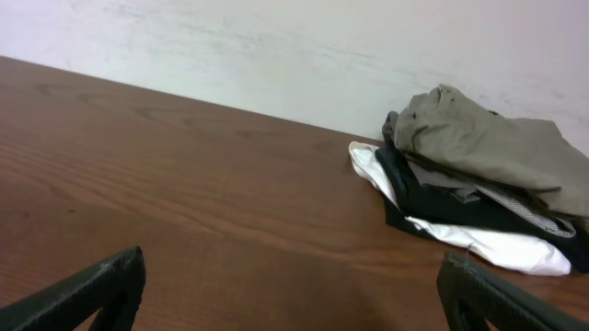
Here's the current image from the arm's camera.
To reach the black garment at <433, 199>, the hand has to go right.
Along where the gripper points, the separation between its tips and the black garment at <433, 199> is 23.6 cm.
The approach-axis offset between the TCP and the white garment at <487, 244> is 21.5 cm.
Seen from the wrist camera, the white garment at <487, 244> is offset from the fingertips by 23.4 cm to the right.
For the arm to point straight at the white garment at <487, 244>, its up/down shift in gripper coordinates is 16.5 cm down.
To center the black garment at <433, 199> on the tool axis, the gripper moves 16.8 cm to the right and 11.5 cm down.
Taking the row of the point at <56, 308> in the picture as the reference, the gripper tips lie above it.
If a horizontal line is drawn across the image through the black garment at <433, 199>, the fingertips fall below it.
